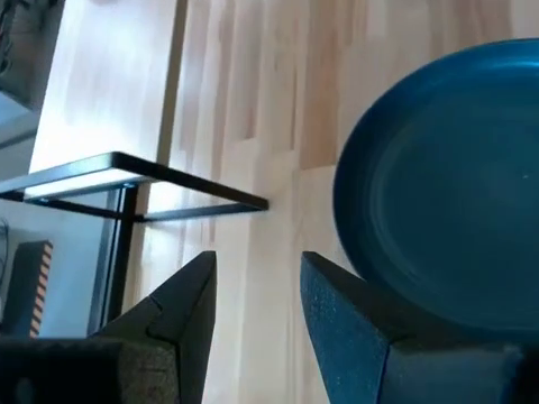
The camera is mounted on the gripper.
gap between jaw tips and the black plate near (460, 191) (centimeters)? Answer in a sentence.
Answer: The black plate is 21.4 cm away.
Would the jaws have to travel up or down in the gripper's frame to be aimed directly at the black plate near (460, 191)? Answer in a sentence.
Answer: The gripper should go down.
